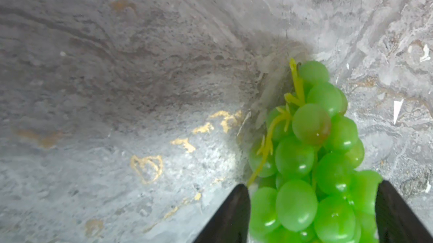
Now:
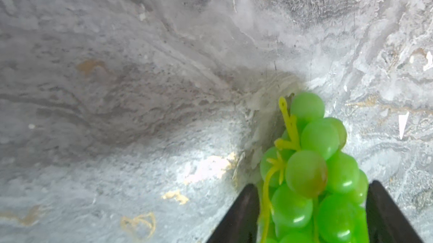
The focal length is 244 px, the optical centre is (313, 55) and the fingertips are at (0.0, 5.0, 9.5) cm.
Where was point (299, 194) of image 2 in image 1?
[303, 142]
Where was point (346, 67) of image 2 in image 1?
[350, 46]
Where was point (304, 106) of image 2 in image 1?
[310, 72]
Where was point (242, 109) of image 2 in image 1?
[253, 70]
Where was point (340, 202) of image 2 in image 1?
[338, 158]
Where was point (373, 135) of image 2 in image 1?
[369, 115]
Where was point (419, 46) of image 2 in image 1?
[418, 38]
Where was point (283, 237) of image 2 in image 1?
[284, 183]
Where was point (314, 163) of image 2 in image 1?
[319, 116]
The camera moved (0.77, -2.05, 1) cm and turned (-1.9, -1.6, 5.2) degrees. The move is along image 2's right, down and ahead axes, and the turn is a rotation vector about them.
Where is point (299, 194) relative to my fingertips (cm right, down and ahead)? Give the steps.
In image 1: (303, 142)
Lens distortion: small
Corrected for the turn = (303, 142) rotated by (1.9, 1.6, -5.2) degrees = (317, 133)
Parallax in y = 133 − 194 = -61 px
Pixels from centre = 133 − 55 = 78 px
Depth = (focal length × move down − pixels from centre × move ahead) ÷ parallax = (244 × (-2.05) − 78 × 1) ÷ (-61) = (-500.2 − 78) ÷ (-61) = -578.2 ÷ (-61) = 9.5 cm
Right of the camera ≈ -0.5 cm
Down from the camera ≈ 5.1 cm
From the fingertips = (right, down, depth) − fingertips = (-0.5, 5.1, 9.5) − (0.0, 5.0, 9.5) = (-0.5, 0.1, 0.0) cm
Is that point where the fingertips would close? yes
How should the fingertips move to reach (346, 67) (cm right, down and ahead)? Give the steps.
In image 1: (350, 46)
Lens distortion: small
Corrected for the turn = (350, 46) rotated by (1.9, 1.6, -5.2) degrees = (356, 34)
Parallax in y = 34 − 67 = -33 px
Pixels from centre = 34 − 55 = -21 px
Depth = (focal length × move down − pixels from centre × move ahead) ÷ parallax = (244 × (-2.05) − (-21) × 1) ÷ (-33) = (-500.2 − (-21)) ÷ (-33) = -479.2 ÷ (-33) = 14.5 cm
Right of the camera = (x − centre x) × depth ÷ focal length = (346 − 313) × 14.5 ÷ 244 = 2.0 cm
Down from the camera = (y − centre y) × depth ÷ focal length = (67 − 55) × 14.5 ÷ 244 = 0.7 cm
From the fingertips = (right, down, depth) − fingertips = (2.0, 0.7, 14.5) − (0.0, 5.0, 9.5) = (2.0, -4.3, 5.0) cm
Is that point where the fingertips would close? no
